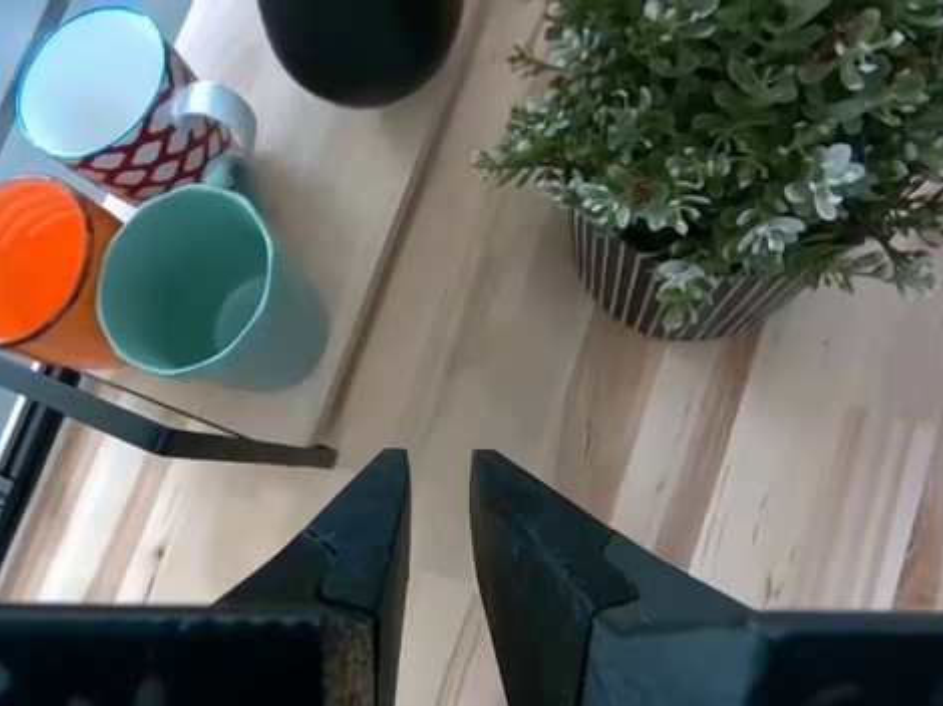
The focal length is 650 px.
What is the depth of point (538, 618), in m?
0.07
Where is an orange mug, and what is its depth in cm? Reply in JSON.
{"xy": [33, 233], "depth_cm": 32.6}
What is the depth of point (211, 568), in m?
0.41
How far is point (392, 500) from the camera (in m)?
0.08
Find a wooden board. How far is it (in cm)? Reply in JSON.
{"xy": [340, 157], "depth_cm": 39.3}
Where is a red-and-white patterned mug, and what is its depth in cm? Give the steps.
Pixel: (135, 123)
Opposite edges: (79, 173), (179, 59)
Span in the image = √((179 − 79)² + (173 − 59)²) = 152 px
Real span ≈ 7.4 cm
Depth = focal length × real span ÷ span in the image = 650 × 7.4 ÷ 152 = 31.6 cm
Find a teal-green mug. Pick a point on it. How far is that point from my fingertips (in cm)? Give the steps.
Where the fingertips would meet: at (448, 480), depth ≈ 11.0 cm
Teal-green mug: at (211, 309), depth ≈ 36.7 cm
Ahead = object depth − fingertip depth = 36.7 − 11.0 = 25.7 cm
Right of the fingertips ≈ -11.0 cm
Down from the fingertips ≈ -5.1 cm
Straight-line distance = √(ahead² + right² + down²) = √(25.7² + (-11.0)² + (-5.1)²) = 28.4 cm
